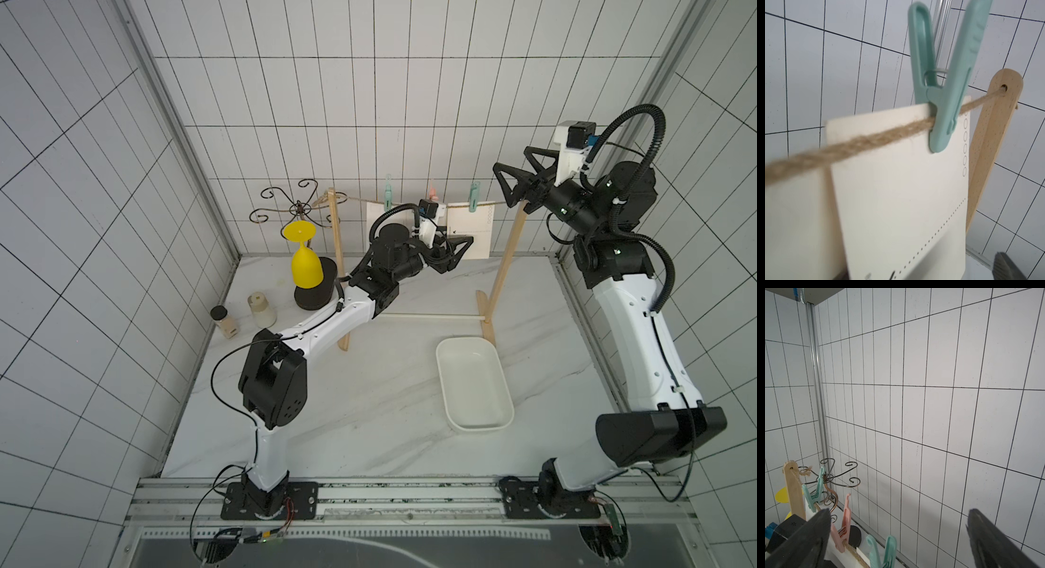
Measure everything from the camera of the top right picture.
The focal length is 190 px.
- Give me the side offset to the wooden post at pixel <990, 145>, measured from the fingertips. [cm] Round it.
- Around 6 cm right.
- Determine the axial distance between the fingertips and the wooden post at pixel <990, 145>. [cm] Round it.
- Still 11 cm.
